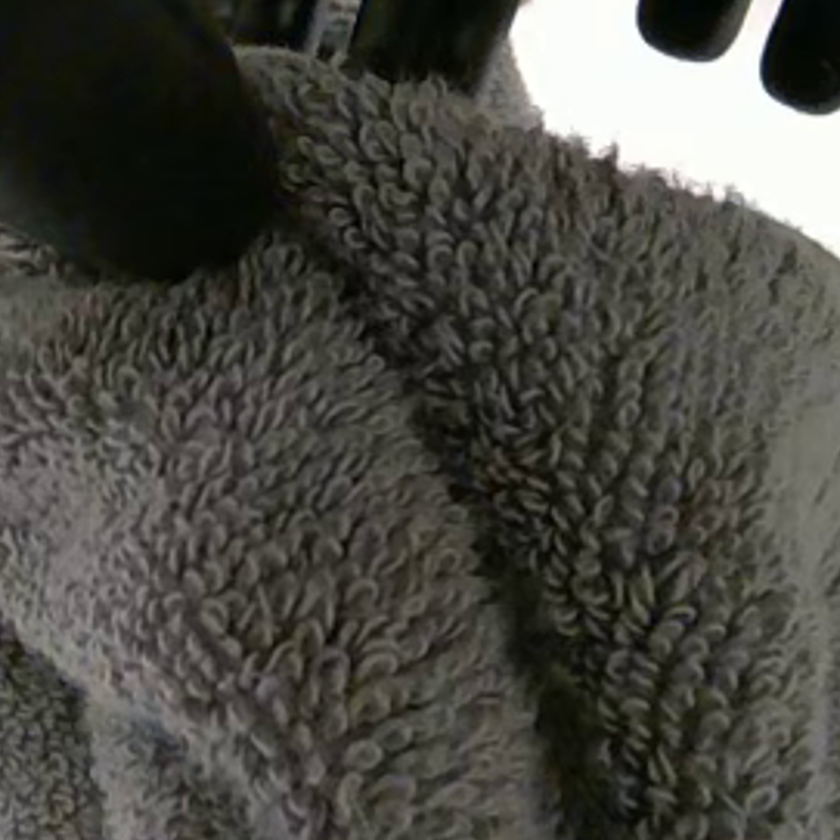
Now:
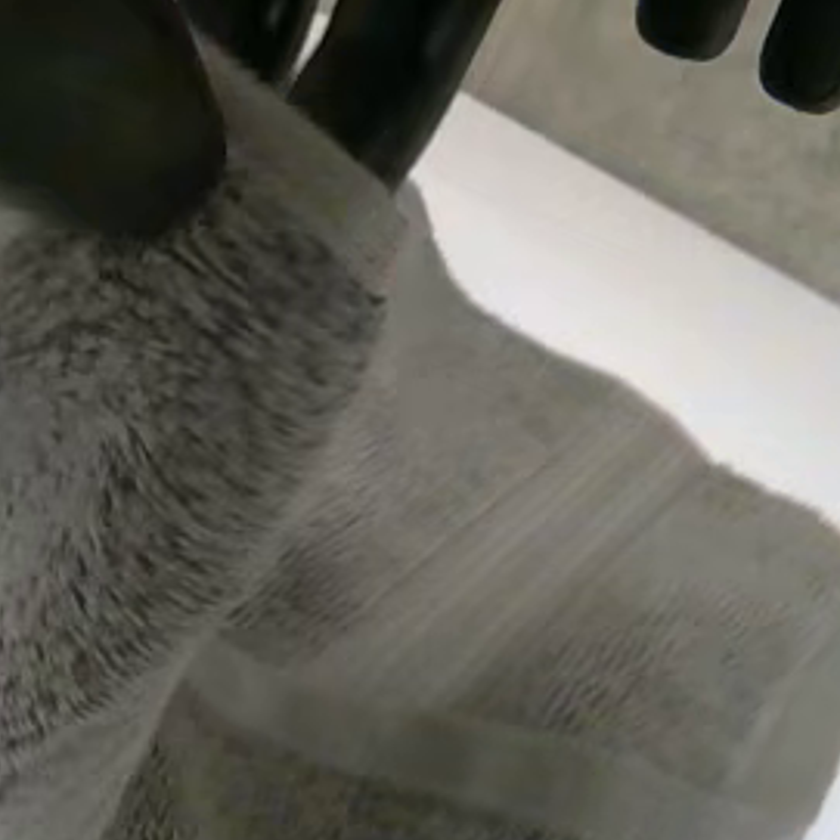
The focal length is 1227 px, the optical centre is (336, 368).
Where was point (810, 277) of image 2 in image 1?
out of view
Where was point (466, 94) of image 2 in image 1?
out of view
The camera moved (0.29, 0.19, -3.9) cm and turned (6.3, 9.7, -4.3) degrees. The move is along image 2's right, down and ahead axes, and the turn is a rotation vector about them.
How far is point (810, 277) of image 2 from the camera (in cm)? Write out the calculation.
Match in image 1: out of view, so can't triangulate
Depth by eye ≈ 65.7 cm
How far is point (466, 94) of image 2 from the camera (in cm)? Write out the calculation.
Match in image 1: out of view, so can't triangulate
Depth by eye ≈ 74.5 cm
